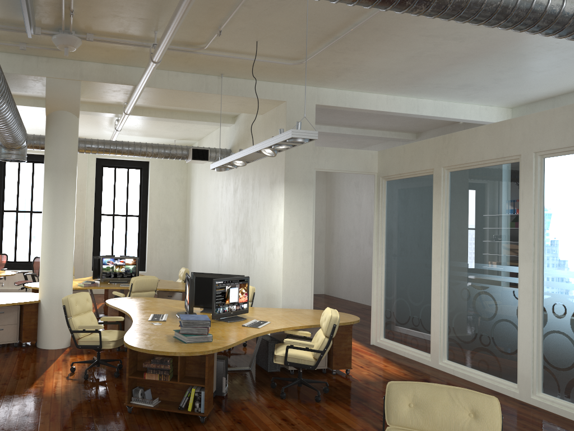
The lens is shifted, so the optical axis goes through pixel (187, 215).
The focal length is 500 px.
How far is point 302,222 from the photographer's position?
844 cm

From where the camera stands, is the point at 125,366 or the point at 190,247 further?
the point at 190,247

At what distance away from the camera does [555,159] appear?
18.7 feet

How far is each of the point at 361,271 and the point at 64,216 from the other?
9.49 meters

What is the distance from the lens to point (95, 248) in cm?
1459

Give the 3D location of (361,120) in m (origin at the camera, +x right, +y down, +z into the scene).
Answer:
(3.83, -2.08, 10.96)

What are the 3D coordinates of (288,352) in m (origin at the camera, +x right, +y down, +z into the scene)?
(1.16, 1.58, 5.74)

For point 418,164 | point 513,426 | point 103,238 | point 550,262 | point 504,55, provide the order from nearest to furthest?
point 513,426 → point 550,262 → point 504,55 → point 418,164 → point 103,238

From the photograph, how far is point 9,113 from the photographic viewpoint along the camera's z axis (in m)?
6.90

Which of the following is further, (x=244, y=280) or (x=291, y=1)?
(x=244, y=280)

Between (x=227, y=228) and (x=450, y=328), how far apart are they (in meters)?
5.15

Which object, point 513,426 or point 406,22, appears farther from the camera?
point 406,22

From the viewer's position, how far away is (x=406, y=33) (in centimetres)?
623

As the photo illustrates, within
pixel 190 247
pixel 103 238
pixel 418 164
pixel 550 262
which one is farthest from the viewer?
pixel 103 238

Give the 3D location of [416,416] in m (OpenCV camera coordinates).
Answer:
(1.35, 1.18, 2.92)

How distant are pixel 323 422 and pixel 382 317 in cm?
412

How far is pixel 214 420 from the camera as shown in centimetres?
499

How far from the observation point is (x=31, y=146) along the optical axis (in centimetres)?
1012

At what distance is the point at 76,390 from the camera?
5.76 m

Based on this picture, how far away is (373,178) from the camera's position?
1376 cm

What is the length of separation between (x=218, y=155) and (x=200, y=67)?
3462 mm

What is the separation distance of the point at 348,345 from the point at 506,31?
14.5ft

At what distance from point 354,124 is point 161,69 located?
18.0 ft
